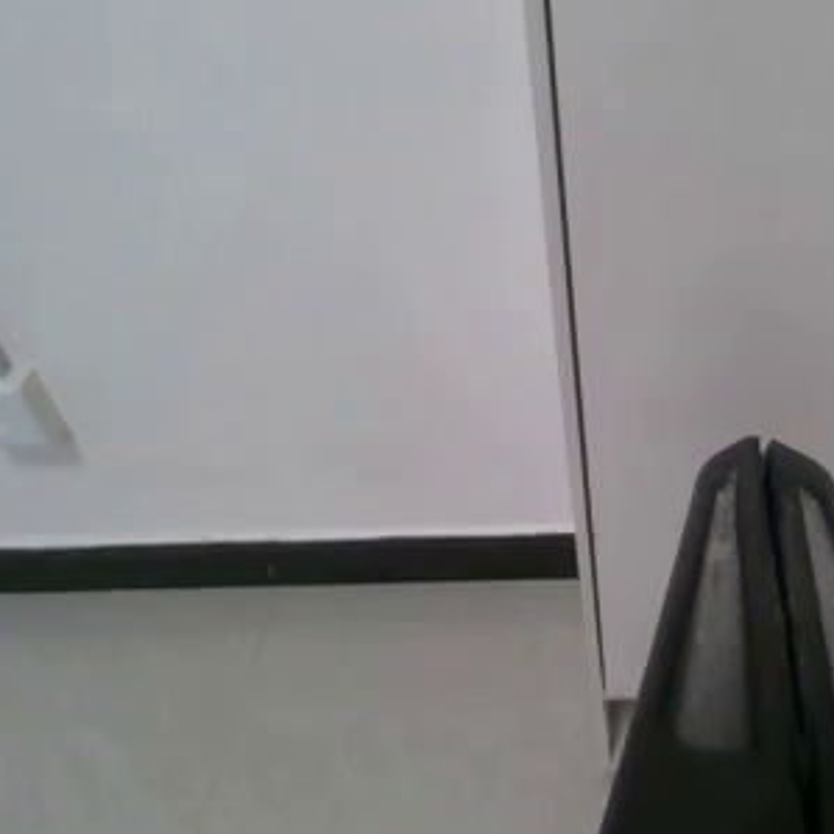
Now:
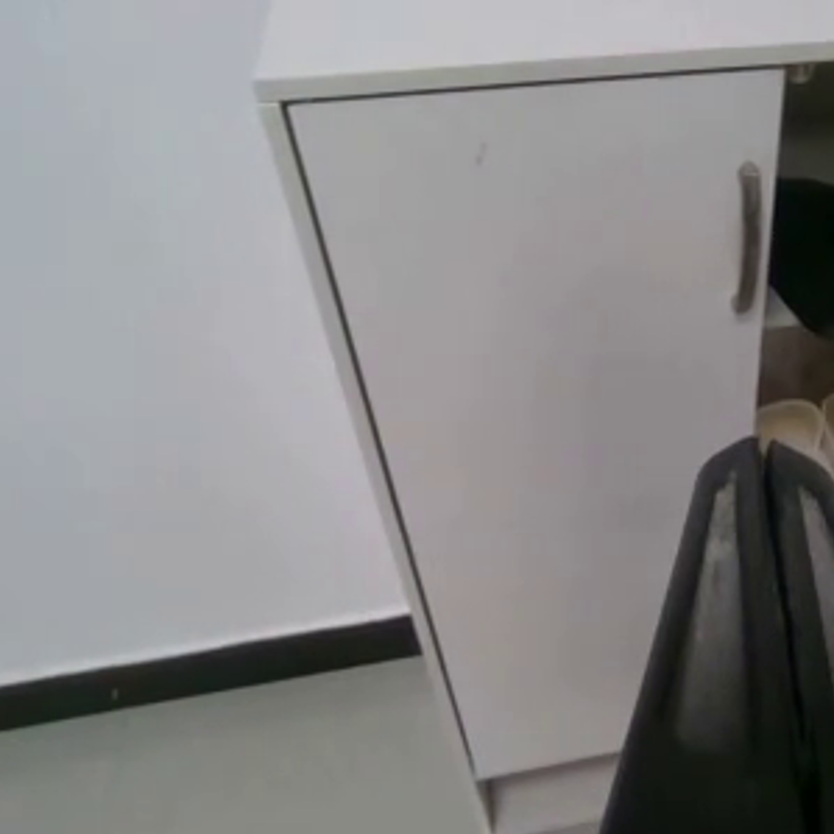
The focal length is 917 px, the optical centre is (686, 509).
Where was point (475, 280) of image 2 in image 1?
[707, 115]
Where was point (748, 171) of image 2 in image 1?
out of view
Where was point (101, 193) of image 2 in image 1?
[335, 48]
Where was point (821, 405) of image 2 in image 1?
out of view
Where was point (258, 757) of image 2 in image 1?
[394, 651]
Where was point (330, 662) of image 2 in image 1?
[474, 571]
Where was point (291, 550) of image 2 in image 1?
[455, 448]
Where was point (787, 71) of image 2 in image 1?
out of view
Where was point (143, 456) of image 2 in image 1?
[333, 328]
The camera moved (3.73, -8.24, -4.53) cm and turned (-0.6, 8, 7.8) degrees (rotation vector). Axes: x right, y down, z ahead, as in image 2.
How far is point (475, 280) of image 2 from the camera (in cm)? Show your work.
Match in image 1: (707, 115)
Lens distortion: small
Corrected for the turn = (707, 115) rotated by (0.6, -8, -7.8) degrees = (523, 109)
Parallax in y = 109 − 280 = -171 px
Pixels from centre = 109 − 509 = -400 px
Depth = (focal length × move down − pixels from centre × move ahead) ÷ parallax = (917 × (-8.24) − (-400) × (-4.53)) ÷ (-171) = (-7556.08 − 1812) ÷ (-171) = -9368.08 ÷ (-171) = 54.8 cm
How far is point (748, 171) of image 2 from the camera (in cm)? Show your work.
Match in image 1: out of view, so can't triangulate
Estimated depth ≈ 54.5 cm
